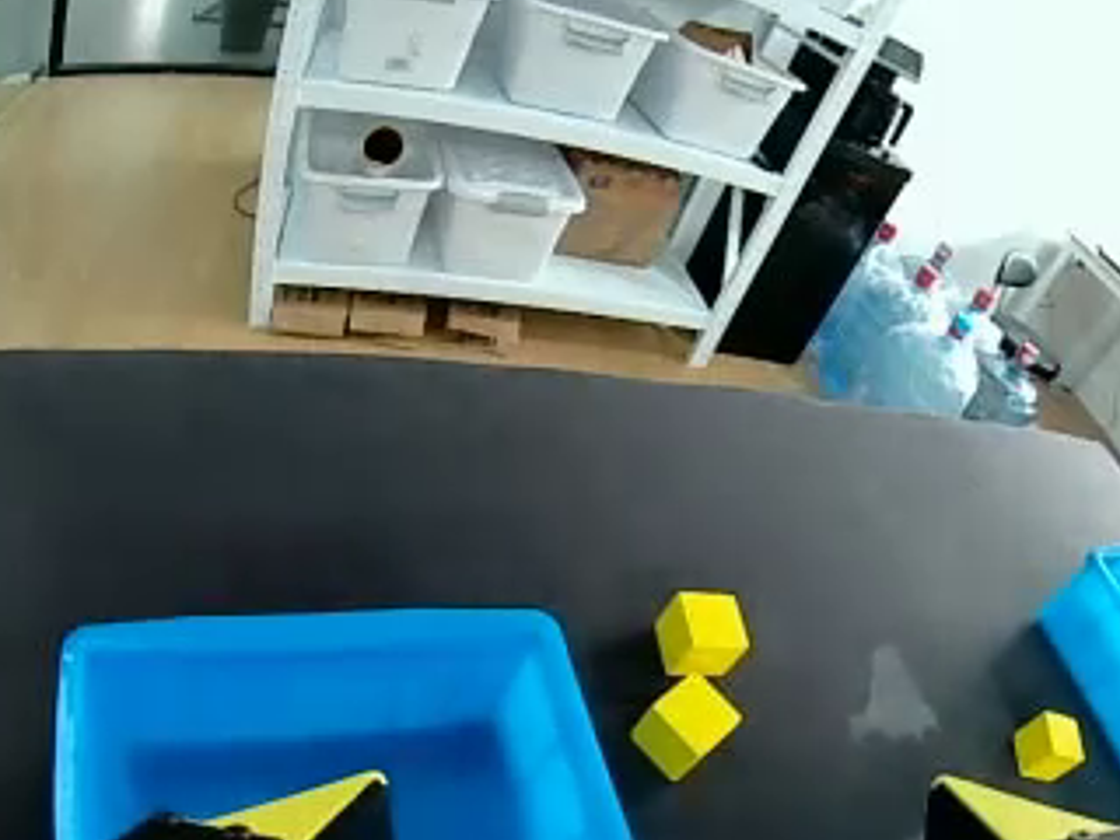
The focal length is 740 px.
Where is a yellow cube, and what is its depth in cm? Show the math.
Location: (687, 715)
Endpoints: (651, 759), (720, 690)
Size in the image = √((720 − 651)² + (759 − 690)²) = 98 px
Real size ≈ 4.2 cm
Depth = focal length × real size ÷ size in the image = 740 × 4.2 ÷ 98 = 31.7 cm
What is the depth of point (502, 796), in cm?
27.0
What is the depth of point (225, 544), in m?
0.292
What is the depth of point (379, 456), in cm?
36.1
